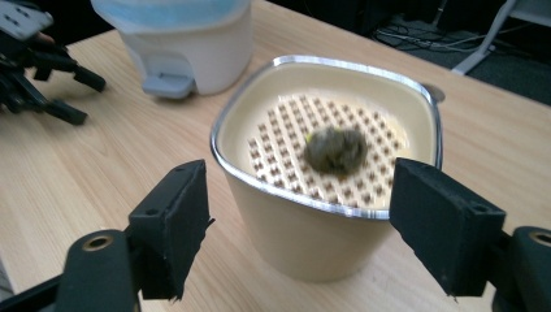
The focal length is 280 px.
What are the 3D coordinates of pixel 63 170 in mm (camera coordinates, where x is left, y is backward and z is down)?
(245, -325, 16)

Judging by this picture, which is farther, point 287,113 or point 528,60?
point 528,60

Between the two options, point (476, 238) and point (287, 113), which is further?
point (287, 113)

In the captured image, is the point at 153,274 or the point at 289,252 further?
the point at 289,252

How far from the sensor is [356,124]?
21.6cm

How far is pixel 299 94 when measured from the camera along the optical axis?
0.240 meters

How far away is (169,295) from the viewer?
0.070 metres

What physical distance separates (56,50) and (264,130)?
1.153 feet

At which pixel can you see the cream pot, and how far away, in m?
(312, 239), 0.178 m

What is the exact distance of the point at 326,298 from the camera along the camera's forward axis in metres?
0.231

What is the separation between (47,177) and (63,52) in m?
0.183

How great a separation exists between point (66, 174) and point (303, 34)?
1.445ft

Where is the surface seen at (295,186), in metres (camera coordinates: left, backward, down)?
(-0.014, -0.179, 0.019)

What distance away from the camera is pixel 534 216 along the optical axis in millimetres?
276

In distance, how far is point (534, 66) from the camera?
5.480 ft

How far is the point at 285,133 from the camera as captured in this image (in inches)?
8.28

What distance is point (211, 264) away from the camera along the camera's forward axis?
25.1 cm

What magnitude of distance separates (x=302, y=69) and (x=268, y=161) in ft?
0.298
